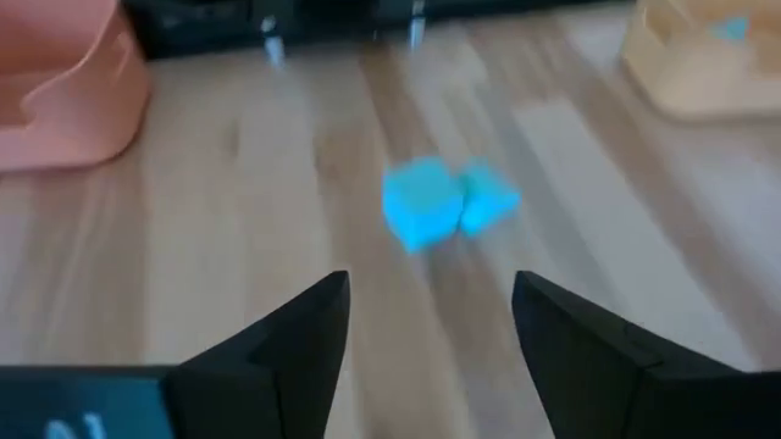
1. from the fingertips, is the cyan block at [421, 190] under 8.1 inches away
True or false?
true
